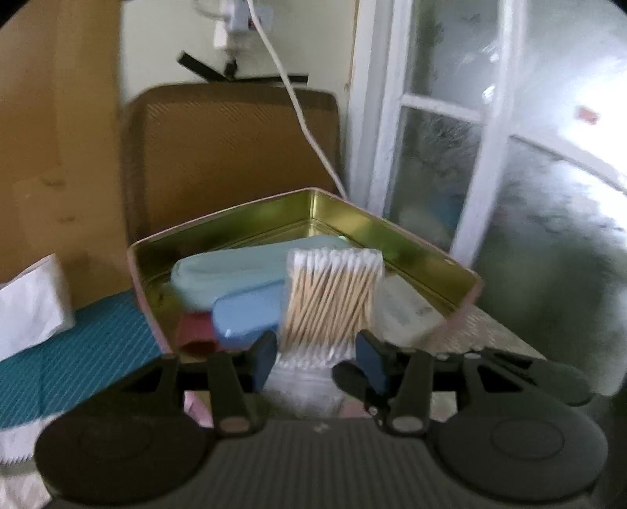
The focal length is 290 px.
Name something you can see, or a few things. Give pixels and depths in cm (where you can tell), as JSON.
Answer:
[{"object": "pink tin box", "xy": [392, 235], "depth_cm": 37.5}, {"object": "white tissue pack", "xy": [29, 304]}, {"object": "teal mat", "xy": [78, 352], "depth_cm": 23.4}, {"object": "white cable", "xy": [306, 129]}, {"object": "window", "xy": [510, 157]}]

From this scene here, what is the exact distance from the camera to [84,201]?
0.916 ft

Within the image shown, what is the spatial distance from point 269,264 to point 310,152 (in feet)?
0.754

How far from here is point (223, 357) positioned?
0.095 m

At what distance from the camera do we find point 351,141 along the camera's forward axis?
0.522 metres

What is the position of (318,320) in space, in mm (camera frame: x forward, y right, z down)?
(160, -2, 28)

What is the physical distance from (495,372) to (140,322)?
34.4 centimetres

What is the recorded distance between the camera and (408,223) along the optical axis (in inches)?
21.62

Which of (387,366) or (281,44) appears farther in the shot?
(281,44)

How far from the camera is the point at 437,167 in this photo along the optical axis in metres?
0.453

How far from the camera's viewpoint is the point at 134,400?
0.197 ft

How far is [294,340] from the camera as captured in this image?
0.159 m

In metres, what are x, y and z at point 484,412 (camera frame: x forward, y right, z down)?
(0.058, 0.040, 0.035)

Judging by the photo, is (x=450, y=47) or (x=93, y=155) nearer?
(x=93, y=155)

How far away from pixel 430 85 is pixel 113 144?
0.488 meters

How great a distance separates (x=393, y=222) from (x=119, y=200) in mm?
495

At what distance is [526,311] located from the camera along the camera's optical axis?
0.371 metres

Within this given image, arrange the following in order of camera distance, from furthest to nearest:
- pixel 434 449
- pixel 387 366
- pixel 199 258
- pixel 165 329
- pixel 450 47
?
pixel 450 47, pixel 199 258, pixel 165 329, pixel 387 366, pixel 434 449
